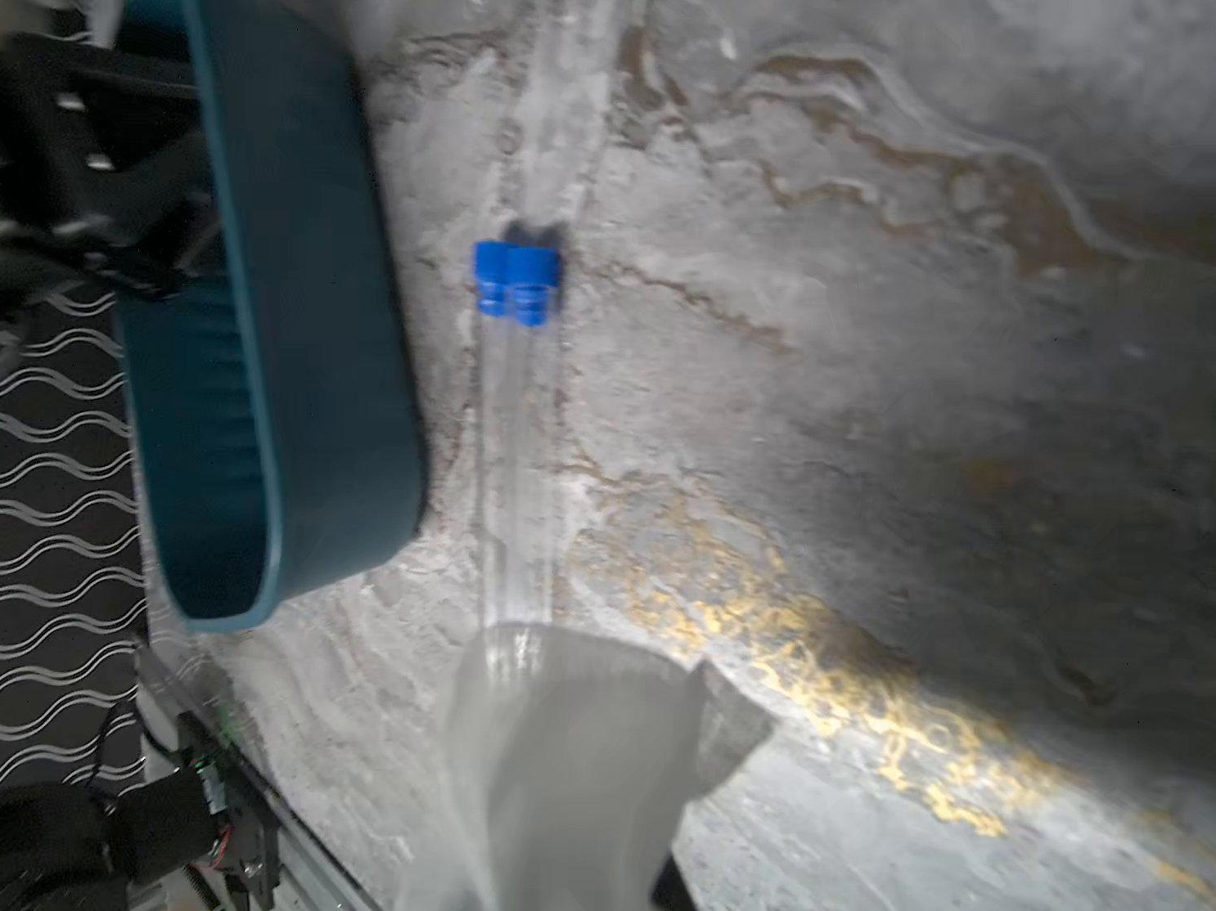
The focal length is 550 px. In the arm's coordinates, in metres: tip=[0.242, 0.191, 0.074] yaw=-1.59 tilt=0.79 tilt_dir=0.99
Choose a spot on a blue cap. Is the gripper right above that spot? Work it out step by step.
Blue cap: at (531, 263)
Spot straight below the gripper: (733, 674)
Offset right in the picture ≈ -0.058 m
Offset up in the picture ≈ 0.105 m
Picture right, in the arm's axes = (cos(yaw), sin(yaw)) = (cos(-1.59), sin(-1.59)) = (-0.019, -1.000)
Picture up, in the arm's axes = (-sin(yaw), cos(yaw)) = (1.000, -0.019)
Move = offset right × picture right + offset up × picture up = -0.058 × (-0.019, -1.000) + 0.105 × (1.000, -0.019) = (0.106, 0.056) m
New position = tip + move = (0.242, 0.191) + (0.106, 0.056) = (0.348, 0.247) m
Distance to move = √(0.106² + 0.056²) = 0.120 m
Lined up (within 0.02 m)? 0.120 ≥ 0.02, so no
